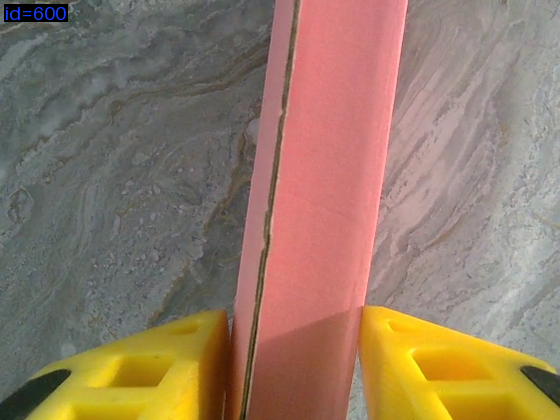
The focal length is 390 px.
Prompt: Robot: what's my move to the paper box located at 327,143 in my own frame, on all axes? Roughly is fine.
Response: 1 cm to the right, 4 cm up, 1 cm forward.

